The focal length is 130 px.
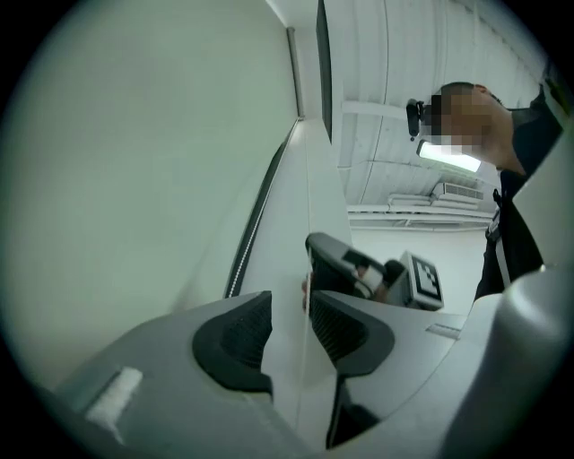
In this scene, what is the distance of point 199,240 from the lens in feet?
0.582

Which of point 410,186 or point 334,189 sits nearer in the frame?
point 334,189

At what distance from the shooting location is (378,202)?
194.4 cm

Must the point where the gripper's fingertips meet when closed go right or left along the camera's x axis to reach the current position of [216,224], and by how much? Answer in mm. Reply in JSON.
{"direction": "left", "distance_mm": 127}

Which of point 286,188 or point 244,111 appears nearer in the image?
point 244,111

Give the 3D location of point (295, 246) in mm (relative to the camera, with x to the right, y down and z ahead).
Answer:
(18, 42, 297)

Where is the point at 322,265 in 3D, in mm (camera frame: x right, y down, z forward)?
(49, 54, 180)

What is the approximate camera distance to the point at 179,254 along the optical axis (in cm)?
14.3

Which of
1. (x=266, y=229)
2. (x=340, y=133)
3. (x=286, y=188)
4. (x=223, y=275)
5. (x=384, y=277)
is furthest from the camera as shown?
(x=340, y=133)

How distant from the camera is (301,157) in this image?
54.5cm

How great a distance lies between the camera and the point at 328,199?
0.365m

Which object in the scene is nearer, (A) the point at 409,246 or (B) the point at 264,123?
(B) the point at 264,123

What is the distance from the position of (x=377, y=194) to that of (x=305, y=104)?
1644 mm

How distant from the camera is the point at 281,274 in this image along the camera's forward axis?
0.263 meters

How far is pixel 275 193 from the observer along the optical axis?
0.424 meters

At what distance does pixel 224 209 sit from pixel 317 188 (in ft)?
0.912

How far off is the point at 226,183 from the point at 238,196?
0.046m

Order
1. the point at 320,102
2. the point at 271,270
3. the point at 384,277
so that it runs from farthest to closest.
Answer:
the point at 320,102 → the point at 271,270 → the point at 384,277

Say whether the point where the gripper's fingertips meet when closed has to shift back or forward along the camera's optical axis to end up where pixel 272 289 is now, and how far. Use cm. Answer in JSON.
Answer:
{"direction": "forward", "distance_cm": 13.8}

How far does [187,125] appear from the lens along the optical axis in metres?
0.123

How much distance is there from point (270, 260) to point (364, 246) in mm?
2020

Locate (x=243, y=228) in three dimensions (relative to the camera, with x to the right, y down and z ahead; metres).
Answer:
(-0.100, 0.003, 0.302)

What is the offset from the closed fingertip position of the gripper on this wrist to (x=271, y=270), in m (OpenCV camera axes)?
(-0.041, 0.037, 0.162)

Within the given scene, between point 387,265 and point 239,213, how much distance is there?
0.913 ft

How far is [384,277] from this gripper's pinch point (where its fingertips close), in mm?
108

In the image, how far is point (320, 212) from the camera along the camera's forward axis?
13.45 inches

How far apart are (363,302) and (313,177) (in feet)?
1.399
